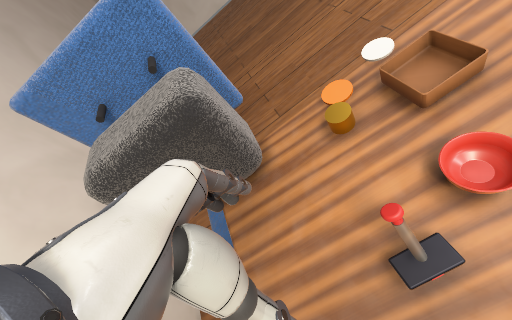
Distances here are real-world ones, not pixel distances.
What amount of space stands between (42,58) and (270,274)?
215.9cm

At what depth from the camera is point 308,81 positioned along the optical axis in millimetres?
1853

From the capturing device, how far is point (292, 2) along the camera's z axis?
8.436 feet

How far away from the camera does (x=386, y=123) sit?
0.535 metres

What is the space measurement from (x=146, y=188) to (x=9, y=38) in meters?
2.247

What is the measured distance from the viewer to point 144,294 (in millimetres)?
67

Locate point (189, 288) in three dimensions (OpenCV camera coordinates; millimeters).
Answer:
(-26, 50, 89)

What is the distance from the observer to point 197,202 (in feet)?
0.385

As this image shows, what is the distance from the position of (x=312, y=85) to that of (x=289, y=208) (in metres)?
1.477

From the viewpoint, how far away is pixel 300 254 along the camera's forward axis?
1.643 feet

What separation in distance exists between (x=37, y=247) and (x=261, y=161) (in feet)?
3.361

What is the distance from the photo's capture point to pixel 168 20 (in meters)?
0.565

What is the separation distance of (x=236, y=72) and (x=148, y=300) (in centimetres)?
264.8

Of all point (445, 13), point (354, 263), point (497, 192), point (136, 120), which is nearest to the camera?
point (497, 192)

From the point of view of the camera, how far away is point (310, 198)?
1.800 feet

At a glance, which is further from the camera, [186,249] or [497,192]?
[497,192]

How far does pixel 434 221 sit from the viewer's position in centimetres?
40.6

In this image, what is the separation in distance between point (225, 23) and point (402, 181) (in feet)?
11.688

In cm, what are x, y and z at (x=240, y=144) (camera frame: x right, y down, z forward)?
(-3.8, -3.8, 55.8)

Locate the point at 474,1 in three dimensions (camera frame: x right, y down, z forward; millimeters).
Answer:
(537, -389, 560)

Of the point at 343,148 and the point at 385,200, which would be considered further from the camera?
the point at 343,148

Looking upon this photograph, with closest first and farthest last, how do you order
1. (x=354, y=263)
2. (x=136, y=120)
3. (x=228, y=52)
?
1. (x=354, y=263)
2. (x=136, y=120)
3. (x=228, y=52)

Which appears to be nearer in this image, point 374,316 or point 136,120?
point 374,316
